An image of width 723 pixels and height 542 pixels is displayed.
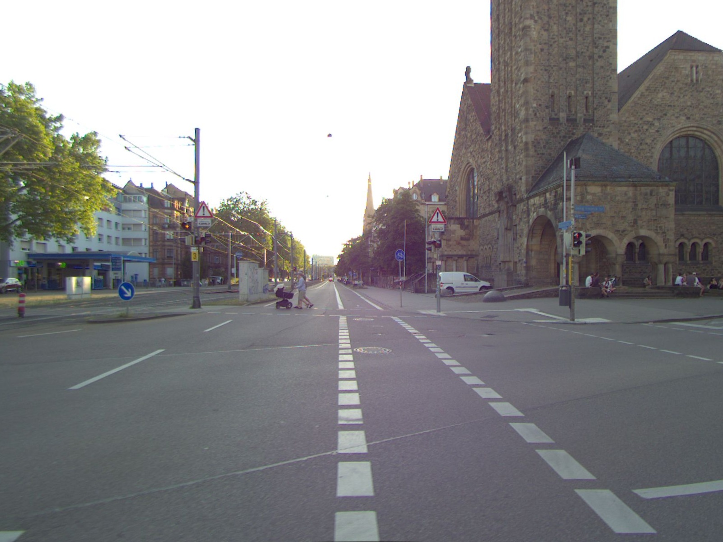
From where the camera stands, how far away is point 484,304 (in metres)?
21.0

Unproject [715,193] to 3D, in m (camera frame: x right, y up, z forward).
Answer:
(28.68, 5.97, 35.31)

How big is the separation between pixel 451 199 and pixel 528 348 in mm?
43826

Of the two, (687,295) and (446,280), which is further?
(446,280)

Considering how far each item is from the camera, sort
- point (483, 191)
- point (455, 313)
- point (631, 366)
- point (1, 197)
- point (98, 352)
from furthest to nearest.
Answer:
point (1, 197) → point (483, 191) → point (455, 313) → point (98, 352) → point (631, 366)

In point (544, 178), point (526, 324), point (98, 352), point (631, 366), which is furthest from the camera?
point (544, 178)

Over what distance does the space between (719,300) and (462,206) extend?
2949cm

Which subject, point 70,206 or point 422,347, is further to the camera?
point 70,206

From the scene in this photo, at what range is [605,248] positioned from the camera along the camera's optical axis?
2742 centimetres

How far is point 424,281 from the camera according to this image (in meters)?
39.9

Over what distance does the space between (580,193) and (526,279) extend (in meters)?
7.41

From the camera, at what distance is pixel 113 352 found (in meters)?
8.14

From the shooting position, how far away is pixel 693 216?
3452 centimetres

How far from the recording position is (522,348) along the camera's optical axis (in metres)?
8.70

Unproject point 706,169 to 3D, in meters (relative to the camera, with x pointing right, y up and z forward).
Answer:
(28.06, 7.95, 35.53)

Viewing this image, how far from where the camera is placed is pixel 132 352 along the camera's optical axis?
812cm

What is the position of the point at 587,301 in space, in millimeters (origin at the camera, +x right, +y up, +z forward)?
(10554, -1391, 20462)

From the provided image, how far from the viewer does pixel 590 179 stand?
86.9 ft

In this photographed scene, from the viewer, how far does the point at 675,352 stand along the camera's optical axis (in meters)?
8.21

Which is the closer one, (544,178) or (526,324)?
(526,324)

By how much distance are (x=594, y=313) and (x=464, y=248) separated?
2571 centimetres

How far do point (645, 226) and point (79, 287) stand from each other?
3643 centimetres

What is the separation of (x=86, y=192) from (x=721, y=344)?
50.2 meters
